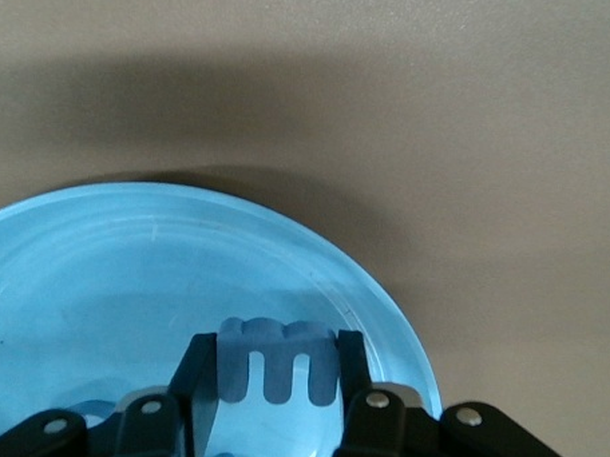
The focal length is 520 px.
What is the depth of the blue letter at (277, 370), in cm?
15.4
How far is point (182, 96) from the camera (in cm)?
17.1
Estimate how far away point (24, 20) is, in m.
0.164
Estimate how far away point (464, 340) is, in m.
0.194
